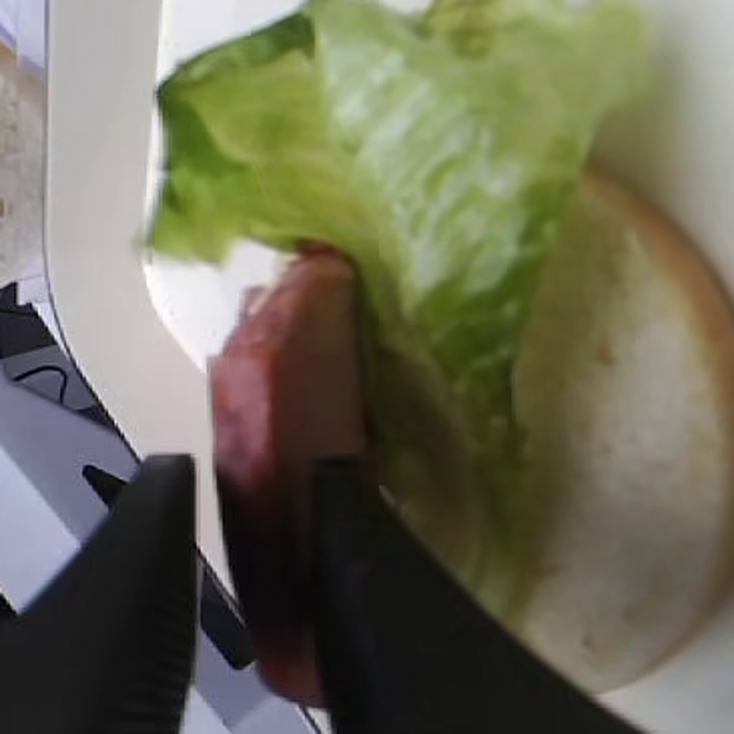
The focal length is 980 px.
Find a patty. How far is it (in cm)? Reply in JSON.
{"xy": [281, 394], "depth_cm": 11.0}
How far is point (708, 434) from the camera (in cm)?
11.4
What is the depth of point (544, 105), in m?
0.104
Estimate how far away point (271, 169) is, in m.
0.120
